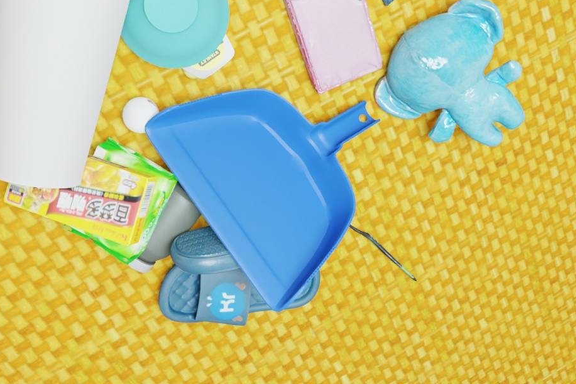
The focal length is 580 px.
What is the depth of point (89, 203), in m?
0.607
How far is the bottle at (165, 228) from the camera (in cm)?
68.3
